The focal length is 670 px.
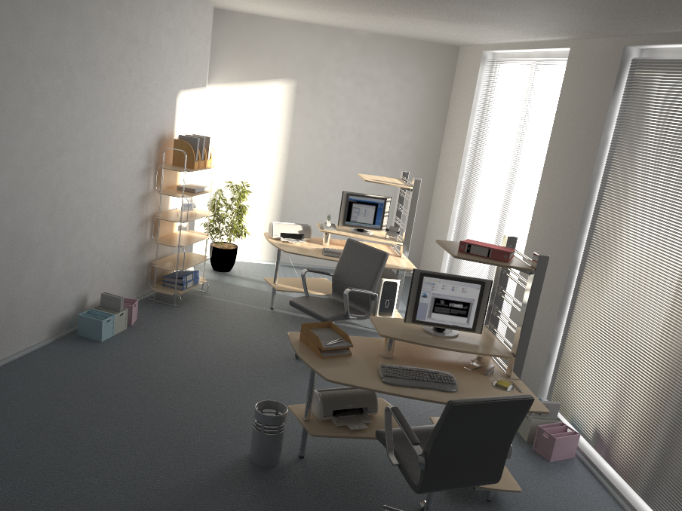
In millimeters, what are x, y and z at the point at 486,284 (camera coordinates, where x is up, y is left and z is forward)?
(-189, -947, 4363)

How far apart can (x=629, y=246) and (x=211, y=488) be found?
325 cm

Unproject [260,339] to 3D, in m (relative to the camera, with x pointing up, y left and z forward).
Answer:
(-0.78, 0.75, 6.21)

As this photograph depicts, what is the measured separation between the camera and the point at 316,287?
7057mm

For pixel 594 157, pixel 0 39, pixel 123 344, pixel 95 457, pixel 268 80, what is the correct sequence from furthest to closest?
pixel 268 80, pixel 123 344, pixel 594 157, pixel 0 39, pixel 95 457

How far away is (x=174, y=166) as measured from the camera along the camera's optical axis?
21.5ft

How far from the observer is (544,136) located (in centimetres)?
613

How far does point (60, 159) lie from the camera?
522 cm

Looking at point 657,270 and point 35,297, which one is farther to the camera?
point 35,297

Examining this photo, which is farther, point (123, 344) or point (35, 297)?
point (123, 344)

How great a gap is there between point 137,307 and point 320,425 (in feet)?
8.87

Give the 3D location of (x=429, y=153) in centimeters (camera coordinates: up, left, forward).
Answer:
(131, -114, 864)

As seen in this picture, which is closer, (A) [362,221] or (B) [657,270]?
(B) [657,270]

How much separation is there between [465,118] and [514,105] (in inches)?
35.8

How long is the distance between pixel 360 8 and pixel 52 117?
2589mm

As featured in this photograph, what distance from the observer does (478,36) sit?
21.6ft

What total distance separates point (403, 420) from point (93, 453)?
1.99 metres

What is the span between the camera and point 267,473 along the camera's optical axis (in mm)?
4162

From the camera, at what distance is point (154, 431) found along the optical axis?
444 centimetres

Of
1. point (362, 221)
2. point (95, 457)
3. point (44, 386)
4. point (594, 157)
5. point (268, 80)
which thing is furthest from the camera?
point (268, 80)

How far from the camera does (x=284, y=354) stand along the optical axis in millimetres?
5956

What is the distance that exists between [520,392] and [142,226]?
4.06 m

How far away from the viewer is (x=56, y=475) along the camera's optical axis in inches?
151
